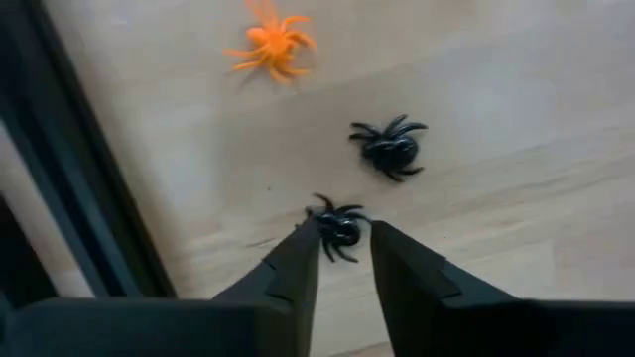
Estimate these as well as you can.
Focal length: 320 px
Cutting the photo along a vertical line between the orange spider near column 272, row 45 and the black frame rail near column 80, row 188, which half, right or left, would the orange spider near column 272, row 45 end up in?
Right
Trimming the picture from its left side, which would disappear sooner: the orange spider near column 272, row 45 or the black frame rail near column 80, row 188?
The black frame rail
